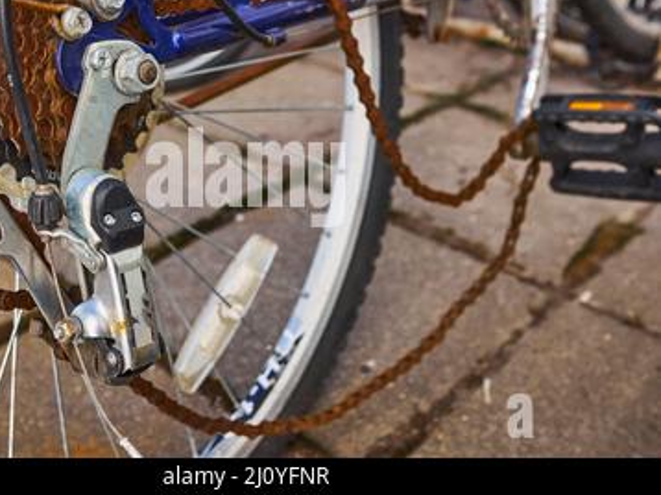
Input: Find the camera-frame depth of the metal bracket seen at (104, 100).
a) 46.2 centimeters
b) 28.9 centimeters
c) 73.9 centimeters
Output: c
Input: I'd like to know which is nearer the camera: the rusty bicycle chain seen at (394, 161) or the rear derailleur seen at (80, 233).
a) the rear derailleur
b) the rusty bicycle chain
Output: a
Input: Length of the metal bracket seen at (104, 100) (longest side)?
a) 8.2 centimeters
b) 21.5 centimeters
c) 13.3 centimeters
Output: a
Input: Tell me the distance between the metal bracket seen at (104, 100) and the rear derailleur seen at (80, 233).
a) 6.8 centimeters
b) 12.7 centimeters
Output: a
